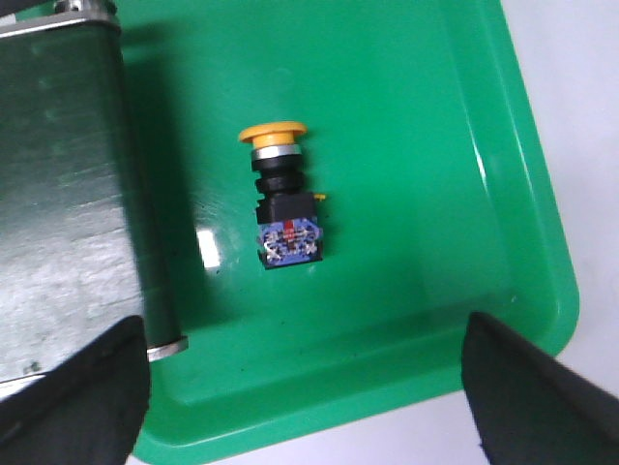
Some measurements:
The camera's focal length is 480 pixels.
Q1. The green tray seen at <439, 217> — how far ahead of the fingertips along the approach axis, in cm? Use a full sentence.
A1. In the gripper's forward direction, the gap from the tips to the green tray seen at <439, 217> measures 18.0 cm.

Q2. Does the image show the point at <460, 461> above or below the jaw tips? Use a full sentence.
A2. In the image, the point at <460, 461> is below the jaw tips.

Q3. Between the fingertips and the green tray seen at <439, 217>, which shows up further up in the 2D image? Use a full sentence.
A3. The green tray seen at <439, 217> is further up in the 2D image.

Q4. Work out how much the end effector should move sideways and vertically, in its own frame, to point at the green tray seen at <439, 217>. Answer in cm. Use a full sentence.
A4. The in-plane displacement from the gripper axis to the green tray seen at <439, 217> amounts to 7.8 cm right and 3.0 cm down.

